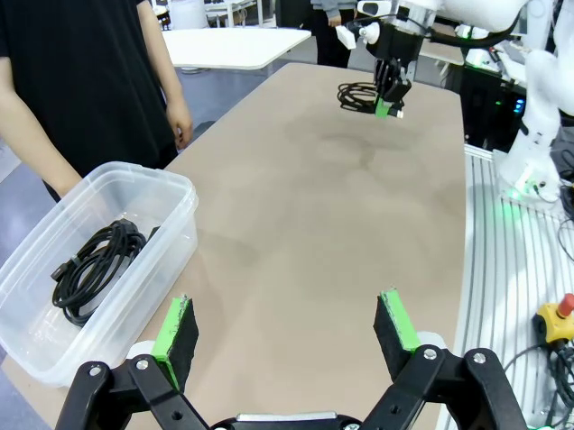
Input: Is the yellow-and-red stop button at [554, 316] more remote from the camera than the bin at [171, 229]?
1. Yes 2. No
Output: 1
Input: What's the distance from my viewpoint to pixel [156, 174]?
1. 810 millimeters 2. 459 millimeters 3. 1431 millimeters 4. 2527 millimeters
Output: 2
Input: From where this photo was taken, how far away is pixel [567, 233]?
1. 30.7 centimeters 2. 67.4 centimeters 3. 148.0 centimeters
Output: 2
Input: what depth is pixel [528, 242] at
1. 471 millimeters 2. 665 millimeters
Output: 2
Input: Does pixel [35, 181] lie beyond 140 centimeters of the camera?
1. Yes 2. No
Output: 1
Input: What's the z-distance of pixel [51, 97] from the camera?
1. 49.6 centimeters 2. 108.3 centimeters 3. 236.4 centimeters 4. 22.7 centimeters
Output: 1
